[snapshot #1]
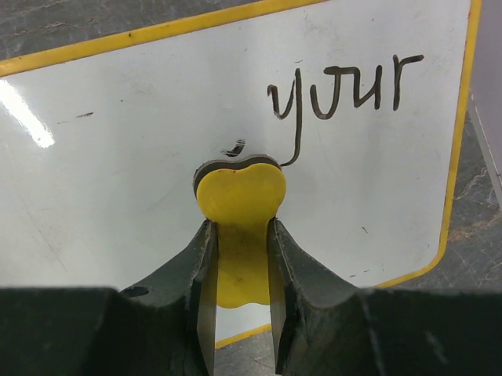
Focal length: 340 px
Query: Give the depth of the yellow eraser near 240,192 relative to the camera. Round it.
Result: 14 cm.
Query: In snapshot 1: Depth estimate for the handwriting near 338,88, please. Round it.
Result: 18 cm.
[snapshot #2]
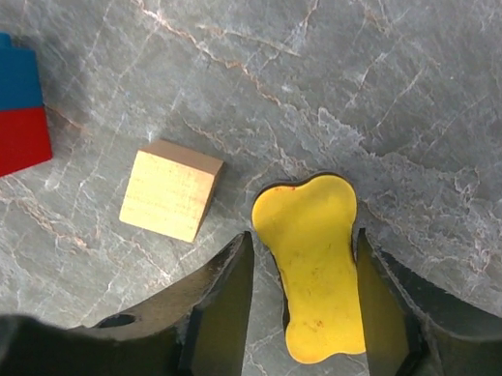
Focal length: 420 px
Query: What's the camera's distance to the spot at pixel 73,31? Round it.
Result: 15 cm.
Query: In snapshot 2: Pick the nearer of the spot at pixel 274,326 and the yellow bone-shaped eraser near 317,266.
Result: The yellow bone-shaped eraser near 317,266.
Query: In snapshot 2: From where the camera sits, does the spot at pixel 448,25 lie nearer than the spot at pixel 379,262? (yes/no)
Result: No.
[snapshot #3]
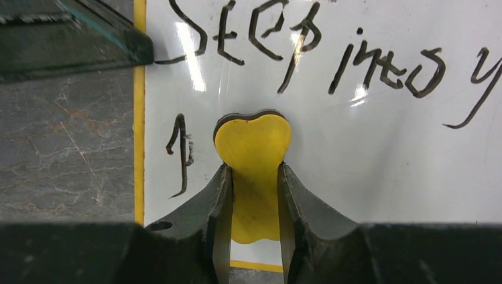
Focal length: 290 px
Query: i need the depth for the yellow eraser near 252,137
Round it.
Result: 14 cm.
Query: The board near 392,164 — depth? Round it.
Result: 18 cm.
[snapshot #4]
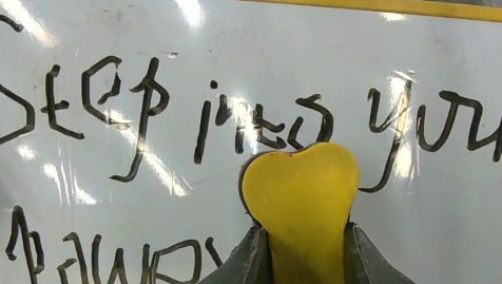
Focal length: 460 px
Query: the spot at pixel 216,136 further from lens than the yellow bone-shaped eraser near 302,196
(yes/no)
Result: Yes.
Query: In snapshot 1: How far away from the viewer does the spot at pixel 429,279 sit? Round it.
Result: 29 cm.
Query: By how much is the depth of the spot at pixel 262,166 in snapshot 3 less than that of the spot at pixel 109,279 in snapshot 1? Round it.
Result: 5 cm.
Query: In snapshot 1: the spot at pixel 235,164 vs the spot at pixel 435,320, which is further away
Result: The spot at pixel 235,164.
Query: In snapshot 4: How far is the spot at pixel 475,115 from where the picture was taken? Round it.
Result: 19 cm.
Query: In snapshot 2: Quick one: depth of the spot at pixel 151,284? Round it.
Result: 17 cm.
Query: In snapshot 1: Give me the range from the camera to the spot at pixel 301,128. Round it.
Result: 19 cm.
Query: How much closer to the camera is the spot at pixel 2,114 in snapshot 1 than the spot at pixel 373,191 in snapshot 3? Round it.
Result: 4 cm.
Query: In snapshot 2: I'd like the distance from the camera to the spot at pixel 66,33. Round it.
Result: 15 cm.
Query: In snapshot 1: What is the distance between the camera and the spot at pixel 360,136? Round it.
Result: 20 cm.
